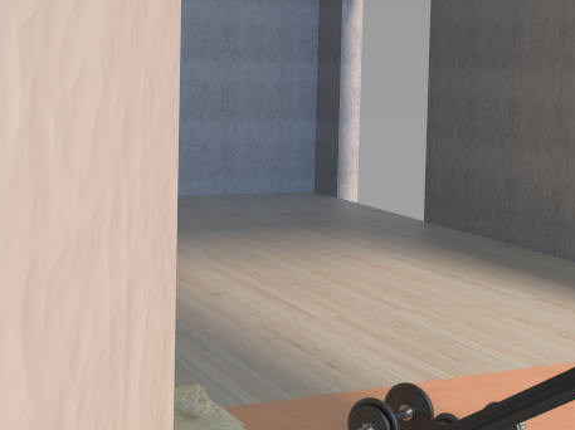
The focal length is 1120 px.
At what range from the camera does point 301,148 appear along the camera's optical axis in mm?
9732

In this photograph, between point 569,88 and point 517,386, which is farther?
point 569,88

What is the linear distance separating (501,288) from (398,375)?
1.75 m

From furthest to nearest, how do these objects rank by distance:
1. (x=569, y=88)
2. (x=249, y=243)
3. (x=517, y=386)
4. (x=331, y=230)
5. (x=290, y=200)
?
(x=290, y=200) > (x=331, y=230) > (x=249, y=243) > (x=569, y=88) > (x=517, y=386)

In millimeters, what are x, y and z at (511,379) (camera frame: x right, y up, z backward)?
(822, -603, -4098)

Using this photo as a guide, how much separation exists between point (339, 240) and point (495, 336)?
2.53 metres

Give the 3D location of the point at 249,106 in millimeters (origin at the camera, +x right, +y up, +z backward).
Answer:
(-319, 923, -9489)

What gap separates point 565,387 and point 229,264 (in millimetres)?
4200

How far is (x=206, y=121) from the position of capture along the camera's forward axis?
30.7ft

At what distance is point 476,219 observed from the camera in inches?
295

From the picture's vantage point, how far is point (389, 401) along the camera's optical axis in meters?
3.45

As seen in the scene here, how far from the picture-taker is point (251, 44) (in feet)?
30.9

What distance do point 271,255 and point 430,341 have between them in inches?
82.3

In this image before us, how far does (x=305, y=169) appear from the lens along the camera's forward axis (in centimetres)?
977

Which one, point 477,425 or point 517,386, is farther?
point 517,386

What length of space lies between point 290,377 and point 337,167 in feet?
17.7

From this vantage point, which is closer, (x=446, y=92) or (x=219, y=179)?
(x=446, y=92)

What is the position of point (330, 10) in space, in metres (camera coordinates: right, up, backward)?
(0.36, 1.74, -9.42)

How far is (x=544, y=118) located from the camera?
674cm

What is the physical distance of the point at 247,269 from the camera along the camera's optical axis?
617 centimetres

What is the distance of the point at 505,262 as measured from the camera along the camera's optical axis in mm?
6499

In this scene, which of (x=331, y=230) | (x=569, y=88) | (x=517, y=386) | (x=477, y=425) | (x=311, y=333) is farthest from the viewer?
(x=331, y=230)

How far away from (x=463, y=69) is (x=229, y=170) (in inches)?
104
